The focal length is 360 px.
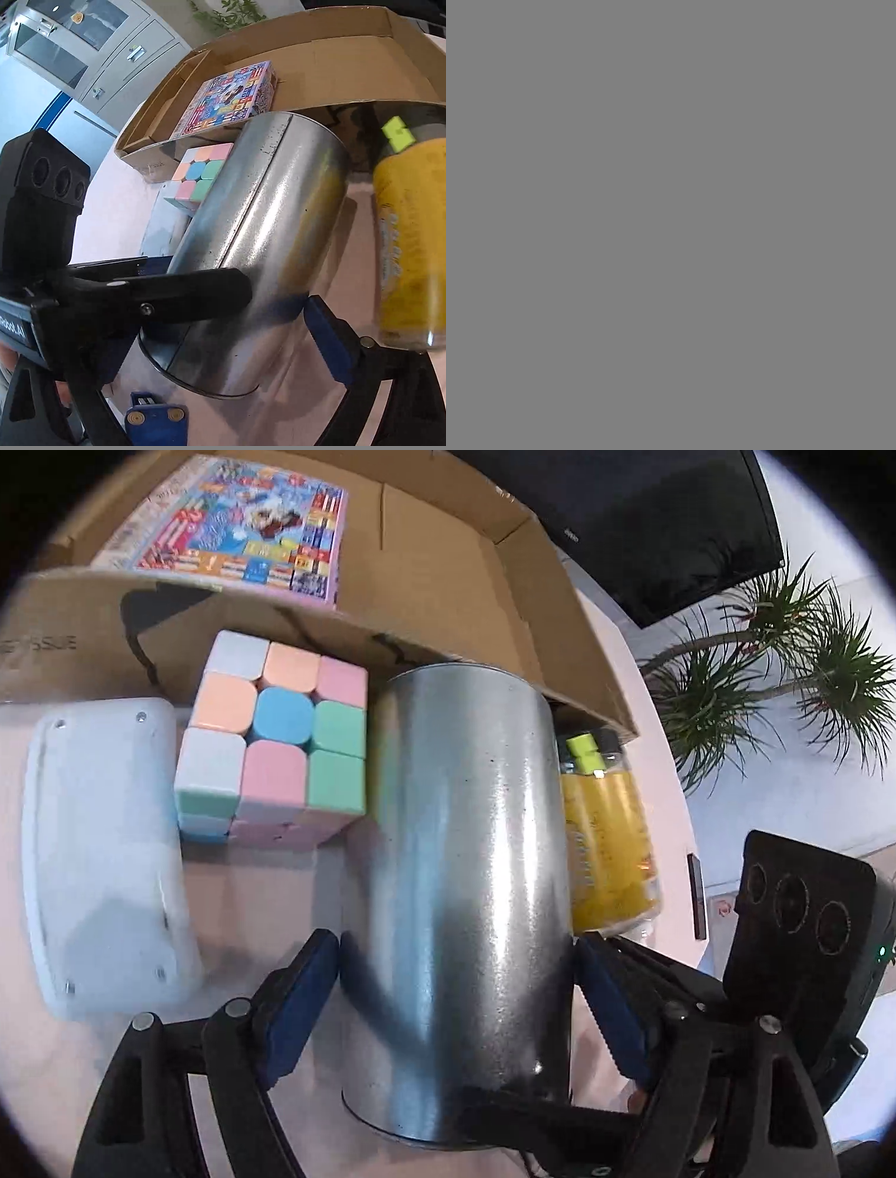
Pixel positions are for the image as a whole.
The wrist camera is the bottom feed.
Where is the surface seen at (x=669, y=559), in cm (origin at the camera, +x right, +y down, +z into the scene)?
(63.1, -74.6, 70.5)

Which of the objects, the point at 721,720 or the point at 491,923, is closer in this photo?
the point at 491,923

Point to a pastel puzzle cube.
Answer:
(274, 749)

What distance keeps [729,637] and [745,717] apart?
0.306m

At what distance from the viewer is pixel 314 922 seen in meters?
0.158

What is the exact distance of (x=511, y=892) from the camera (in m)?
0.104

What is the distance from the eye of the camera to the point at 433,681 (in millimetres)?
127

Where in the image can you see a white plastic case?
(103,852)

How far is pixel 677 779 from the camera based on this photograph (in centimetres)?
68.0

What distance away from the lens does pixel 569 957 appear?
0.107 meters

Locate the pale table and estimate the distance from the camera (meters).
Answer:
[265,887], 0.146 meters

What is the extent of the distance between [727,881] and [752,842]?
1.743 meters

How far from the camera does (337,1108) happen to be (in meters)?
0.131

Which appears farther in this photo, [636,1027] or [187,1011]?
[187,1011]

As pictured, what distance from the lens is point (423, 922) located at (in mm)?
102

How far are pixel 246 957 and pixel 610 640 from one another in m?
0.822

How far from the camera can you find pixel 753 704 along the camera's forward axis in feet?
3.106

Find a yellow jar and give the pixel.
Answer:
[610,840]

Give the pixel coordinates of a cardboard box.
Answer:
(454, 575)

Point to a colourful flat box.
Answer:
[236, 528]

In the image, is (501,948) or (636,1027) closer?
(636,1027)

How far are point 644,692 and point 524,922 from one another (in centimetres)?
80.4

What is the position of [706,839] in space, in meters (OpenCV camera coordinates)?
(1.205, 0.102, 1.370)
